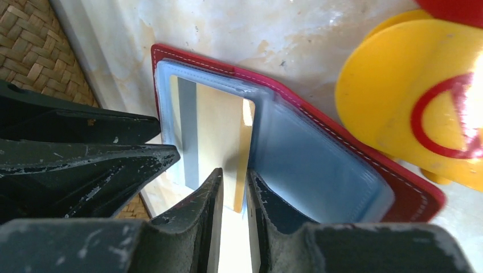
[INFO] L/R of the thin gold credit card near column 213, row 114 w.r.t. gripper: Left.
[INFO] fingertip distance (the brown woven tray near column 39, row 65): 15.8 centimetres.
[INFO] the thin gold credit card axial distance ahead of gripper: 1.8 centimetres.
